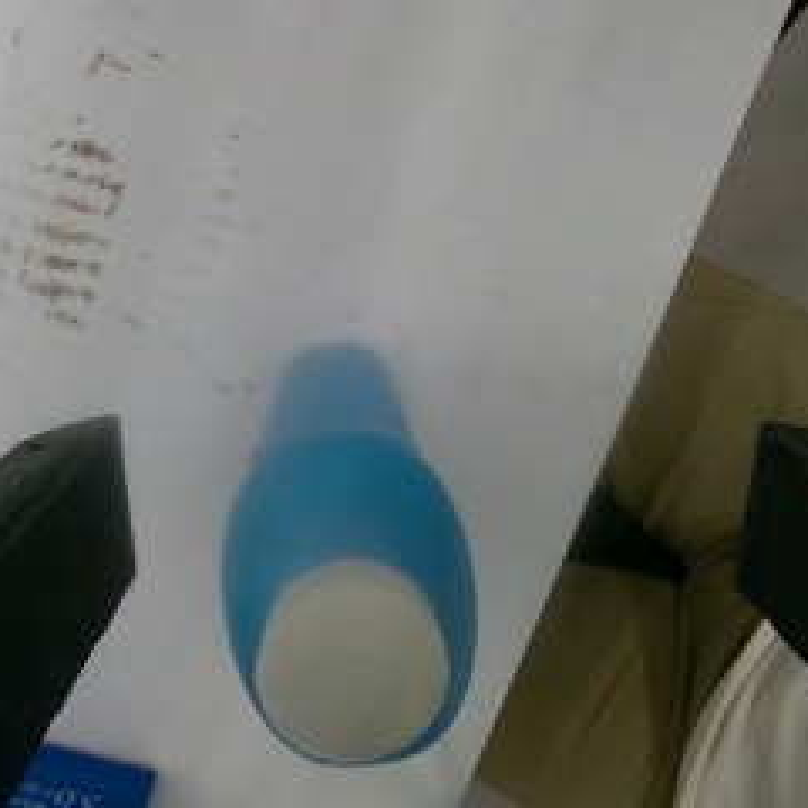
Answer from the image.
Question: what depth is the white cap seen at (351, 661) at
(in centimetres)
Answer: 11.7 cm.

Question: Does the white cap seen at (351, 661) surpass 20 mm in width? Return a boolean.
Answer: true

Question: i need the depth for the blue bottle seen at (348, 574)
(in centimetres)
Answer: Looks like 12.3 cm.

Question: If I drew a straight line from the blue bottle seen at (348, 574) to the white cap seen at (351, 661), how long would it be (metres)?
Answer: It's about 0.014 m.

